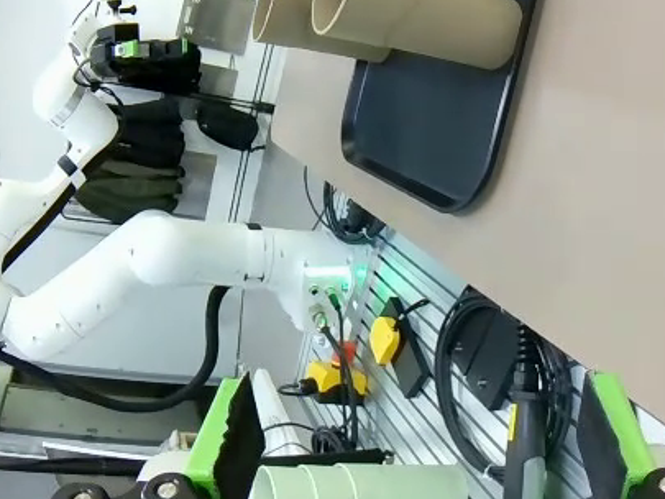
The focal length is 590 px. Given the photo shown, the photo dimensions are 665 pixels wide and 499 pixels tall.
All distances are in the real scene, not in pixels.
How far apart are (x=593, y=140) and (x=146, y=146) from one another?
3.83 metres

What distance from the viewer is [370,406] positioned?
3.124 ft

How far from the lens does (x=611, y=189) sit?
35.5 centimetres

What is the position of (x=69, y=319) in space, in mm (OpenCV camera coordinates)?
(-418, 112, 881)

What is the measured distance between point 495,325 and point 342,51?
14.48 inches

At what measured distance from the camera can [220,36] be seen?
4.01 m

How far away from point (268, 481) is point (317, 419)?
1.483ft

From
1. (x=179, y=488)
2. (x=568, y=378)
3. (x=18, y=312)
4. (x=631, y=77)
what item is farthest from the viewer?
(x=18, y=312)

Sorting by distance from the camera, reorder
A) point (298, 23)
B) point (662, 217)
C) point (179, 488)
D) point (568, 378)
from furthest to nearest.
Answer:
point (298, 23)
point (568, 378)
point (662, 217)
point (179, 488)

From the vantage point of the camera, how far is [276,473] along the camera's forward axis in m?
0.63

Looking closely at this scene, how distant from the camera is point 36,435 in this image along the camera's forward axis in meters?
4.20

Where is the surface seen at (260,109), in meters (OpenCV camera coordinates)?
(-0.545, -1.024, 4.291)

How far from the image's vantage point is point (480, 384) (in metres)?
0.68

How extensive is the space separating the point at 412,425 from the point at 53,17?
3873mm

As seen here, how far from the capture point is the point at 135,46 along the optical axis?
0.84 m

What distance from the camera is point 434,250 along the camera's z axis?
1.801 ft

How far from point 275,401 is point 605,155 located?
982 mm

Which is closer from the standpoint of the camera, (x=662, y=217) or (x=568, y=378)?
(x=662, y=217)

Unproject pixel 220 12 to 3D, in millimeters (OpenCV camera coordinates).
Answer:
(-821, -1656, 3940)

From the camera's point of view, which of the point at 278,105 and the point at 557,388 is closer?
the point at 557,388

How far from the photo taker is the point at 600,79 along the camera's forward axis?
36.9 cm

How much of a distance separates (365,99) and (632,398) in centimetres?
52.2

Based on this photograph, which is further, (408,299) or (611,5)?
(408,299)
